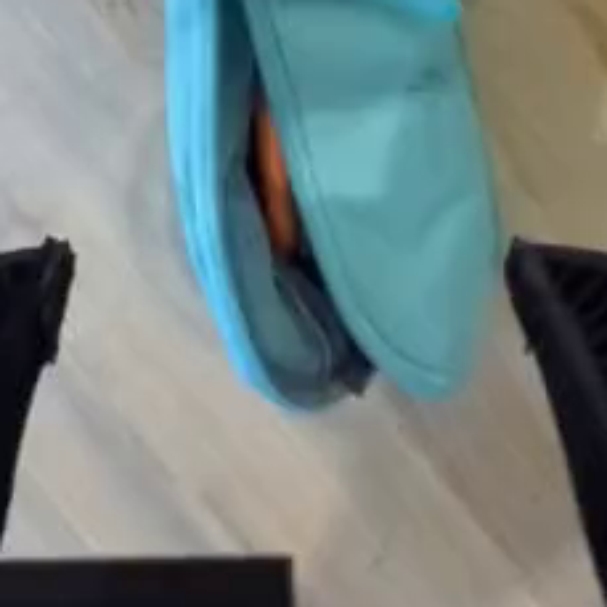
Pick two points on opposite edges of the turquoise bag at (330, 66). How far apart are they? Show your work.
Real size ~ 9.3 cm
Edge pixels: (166, 90), (462, 48)
Size in pixels = sqrt((462 - 166)**2 + (90 - 48)**2) = 299 px
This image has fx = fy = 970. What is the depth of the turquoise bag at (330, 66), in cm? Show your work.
Depth = focal length * real size / size in pixels = 970 * 9.3 / 299 = 30.2 cm
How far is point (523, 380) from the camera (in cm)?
37.9
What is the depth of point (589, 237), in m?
0.363
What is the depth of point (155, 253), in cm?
38.2
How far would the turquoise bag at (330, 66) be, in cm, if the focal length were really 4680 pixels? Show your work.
Depth = focal length * real size / size in pixels = 4680 * 9.3 / 299 = 145.6 cm
